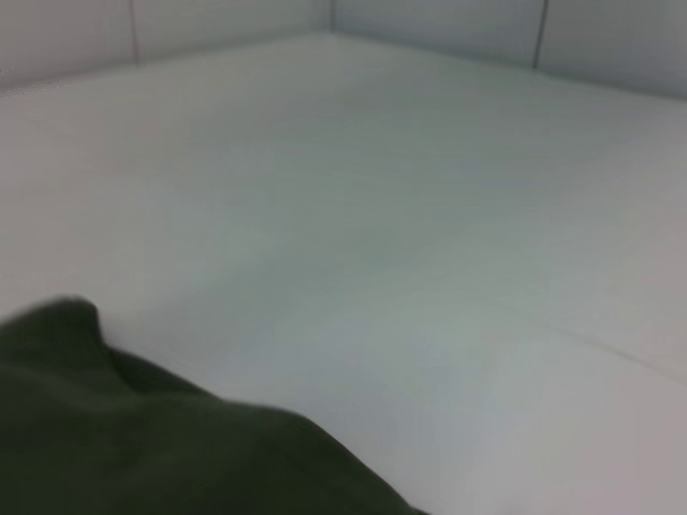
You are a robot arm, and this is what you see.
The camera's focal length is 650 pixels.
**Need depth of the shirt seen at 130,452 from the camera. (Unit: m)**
roughly 0.264 m

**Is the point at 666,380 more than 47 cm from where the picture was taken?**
no

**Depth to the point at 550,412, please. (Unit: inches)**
roughly 12.0 in

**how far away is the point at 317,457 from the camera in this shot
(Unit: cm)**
roughly 25.9 cm

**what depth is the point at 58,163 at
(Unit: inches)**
roughly 22.0 in

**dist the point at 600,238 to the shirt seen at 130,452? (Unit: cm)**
roughly 35.0 cm

